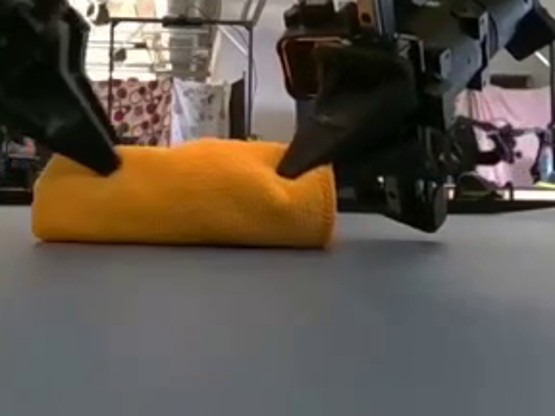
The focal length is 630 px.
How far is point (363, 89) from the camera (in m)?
0.31
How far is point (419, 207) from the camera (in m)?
0.38
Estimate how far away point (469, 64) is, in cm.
34.4
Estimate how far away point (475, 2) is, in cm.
35.4
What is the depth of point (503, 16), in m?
0.36
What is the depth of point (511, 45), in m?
0.41
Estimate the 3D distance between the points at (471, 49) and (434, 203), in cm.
8.7
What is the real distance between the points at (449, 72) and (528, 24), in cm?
9.6
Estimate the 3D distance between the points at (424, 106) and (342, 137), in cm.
6.8
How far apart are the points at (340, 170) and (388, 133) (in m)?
0.05
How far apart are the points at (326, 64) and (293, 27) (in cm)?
6.3
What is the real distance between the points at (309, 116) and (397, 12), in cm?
10.6
